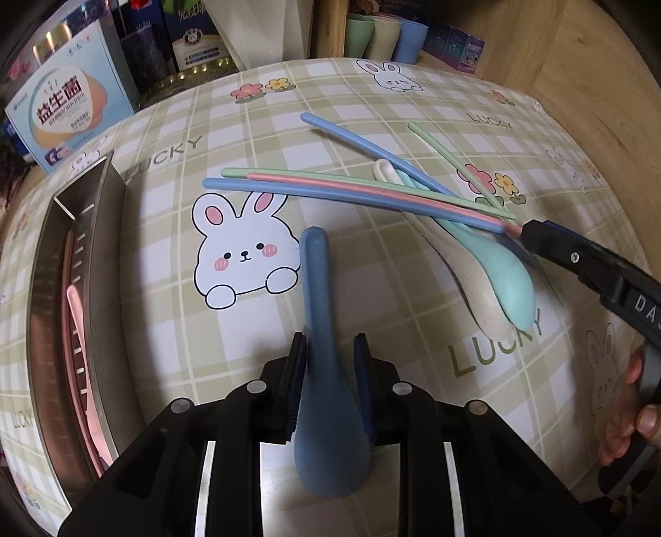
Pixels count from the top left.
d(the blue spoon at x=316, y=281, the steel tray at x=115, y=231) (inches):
7
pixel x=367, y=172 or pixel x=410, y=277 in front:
pixel x=410, y=277
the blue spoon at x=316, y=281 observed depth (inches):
5
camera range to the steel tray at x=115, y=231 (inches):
6
